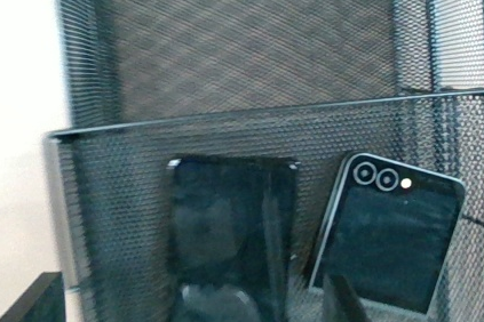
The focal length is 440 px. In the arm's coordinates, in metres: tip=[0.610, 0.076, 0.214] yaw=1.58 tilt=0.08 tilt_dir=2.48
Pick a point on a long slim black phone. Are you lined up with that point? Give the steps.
Long slim black phone: pixel (230, 249)
Going straight down, the gripper lands at: (198, 225)
Gap right in the image ≈ 0.017 m
Gap up in the image ≈ -0.014 m
Image right, in the arm's axes = (cos(yaw), sin(yaw)) = (cos(1.58), sin(1.58)) = (-0.009, 1.000)
Image up, in the arm's axes = (-sin(yaw), cos(yaw)) = (-1.000, -0.009)
Move = gap right × image right + gap up × image up = 0.017 × (-0.009, 1.000) + (-0.014) × (-1.000, -0.009) = (0.014, 0.017) m
New position = tip + move = (0.610, 0.076) + (0.014, 0.017) = (0.624, 0.093) m
Distance to move = √(0.014² + 0.017²) = 0.022 m
Lined up (within 0.02 m)? 0.022 ≥ 0.02, so no
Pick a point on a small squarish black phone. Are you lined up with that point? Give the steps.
Small squarish black phone: pixel (391, 232)
Going straight down, the gripper lands at: (198, 225)
Gap right in the image ≈ 0.105 m
Gap up in the image ≈ -0.004 m
Image right, in the arm's axes = (cos(yaw), sin(yaw)) = (cos(1.58), sin(1.58)) = (-0.009, 1.000)
Image up, in the arm's axes = (-sin(yaw), cos(yaw)) = (-1.000, -0.009)
Move = gap right × image right + gap up × image up = 0.105 × (-0.009, 1.000) + (-0.004) × (-1.000, -0.009) = (0.003, 0.105) m
New position = tip + move = (0.610, 0.076) + (0.003, 0.105) = (0.613, 0.181) m
Distance to move = √(0.003² + 0.105²) = 0.105 m
Lined up (within 0.02 m)? 0.105 ≥ 0.02, so no
